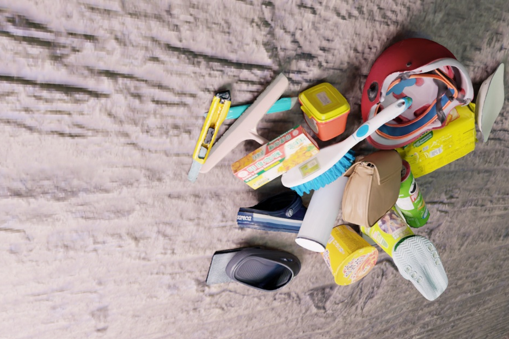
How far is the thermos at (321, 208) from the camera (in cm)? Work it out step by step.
Edge pixels: (341, 173), (311, 251)
True size across the view ≈ 18.0 cm
Size in pixels = √((341 - 311)² + (251 - 173)²) = 84 px
Focal length ≈ 500 px
Distance = focal length × true size / size in pixels = 500 × 18.0 / 84 = 107.1 cm
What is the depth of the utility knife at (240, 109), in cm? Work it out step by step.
Edge pixels: (227, 114), (296, 102)
True size across the view ≈ 13.0 cm
Size in pixels = √((296 - 227)² + (114 - 102)²) = 70 px
Distance = focal length × true size / size in pixels = 500 × 13.0 / 70 = 92.9 cm
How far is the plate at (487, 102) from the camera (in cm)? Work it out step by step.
Edge pixels: (502, 62), (477, 137)
True size across the view ≈ 20.0 cm
Size in pixels = √((502 - 477)² + (137 - 62)²) = 79 px
Distance = focal length × true size / size in pixels = 500 × 20.0 / 79 = 126.6 cm
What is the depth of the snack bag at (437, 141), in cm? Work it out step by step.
Edge pixels: (399, 154), (475, 104)
True size across the view ≈ 22.4 cm
Size in pixels = √((475 - 399)² + (154 - 104)²) = 91 px
Distance = focal length × true size / size in pixels = 500 × 22.4 / 91 = 123.1 cm
